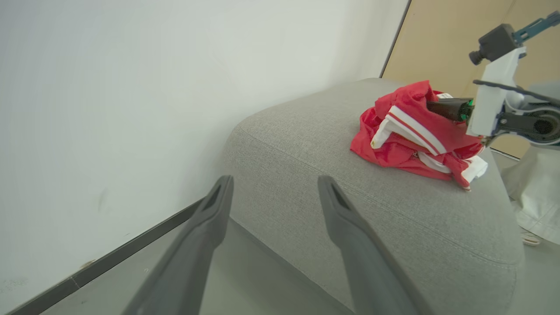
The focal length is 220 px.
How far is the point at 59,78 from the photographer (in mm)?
266

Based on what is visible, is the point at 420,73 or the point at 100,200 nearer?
the point at 100,200

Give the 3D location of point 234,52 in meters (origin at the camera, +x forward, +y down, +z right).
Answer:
(0.477, -0.220, -0.102)

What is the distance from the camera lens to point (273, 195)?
383mm

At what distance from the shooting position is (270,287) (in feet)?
1.60

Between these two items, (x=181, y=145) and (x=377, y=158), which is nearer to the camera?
(x=377, y=158)

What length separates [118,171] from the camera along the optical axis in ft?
1.28

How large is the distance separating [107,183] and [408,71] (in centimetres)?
194.8

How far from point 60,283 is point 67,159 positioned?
269 mm

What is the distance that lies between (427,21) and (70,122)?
1.99m

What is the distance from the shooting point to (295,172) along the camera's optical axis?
1.178 ft

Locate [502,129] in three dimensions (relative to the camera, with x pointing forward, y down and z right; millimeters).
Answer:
(222, -24, 240)

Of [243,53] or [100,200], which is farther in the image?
[243,53]

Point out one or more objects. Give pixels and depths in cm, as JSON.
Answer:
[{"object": "beige panel", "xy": [438, 44], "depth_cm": 150.0}, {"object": "seat", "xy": [394, 214], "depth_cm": 29.3}, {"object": "clothing", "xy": [407, 131], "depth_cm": 27.6}]

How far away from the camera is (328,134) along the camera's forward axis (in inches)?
15.51

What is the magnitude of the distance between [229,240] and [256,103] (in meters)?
0.39

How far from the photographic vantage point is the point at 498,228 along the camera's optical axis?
27.1 centimetres

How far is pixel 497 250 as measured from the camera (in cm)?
25.4
